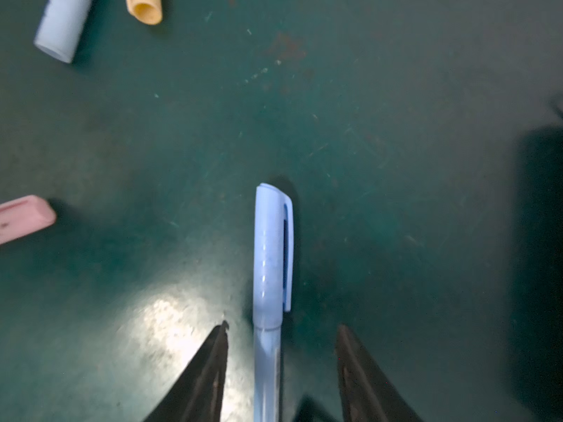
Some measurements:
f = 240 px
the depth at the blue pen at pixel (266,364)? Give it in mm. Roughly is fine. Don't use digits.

One hundred five millimetres

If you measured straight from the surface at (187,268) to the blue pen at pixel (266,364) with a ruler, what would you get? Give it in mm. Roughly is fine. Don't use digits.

Fifty-five millimetres

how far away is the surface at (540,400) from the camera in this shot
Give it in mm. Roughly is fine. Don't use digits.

One hundred eleven millimetres

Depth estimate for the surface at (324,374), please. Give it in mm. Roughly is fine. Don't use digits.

One hundred fourteen millimetres

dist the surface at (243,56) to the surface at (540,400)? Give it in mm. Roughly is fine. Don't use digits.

Two hundred seven millimetres

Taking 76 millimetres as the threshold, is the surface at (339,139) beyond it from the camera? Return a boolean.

True

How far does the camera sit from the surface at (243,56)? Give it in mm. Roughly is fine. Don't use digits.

One hundred eighteen millimetres

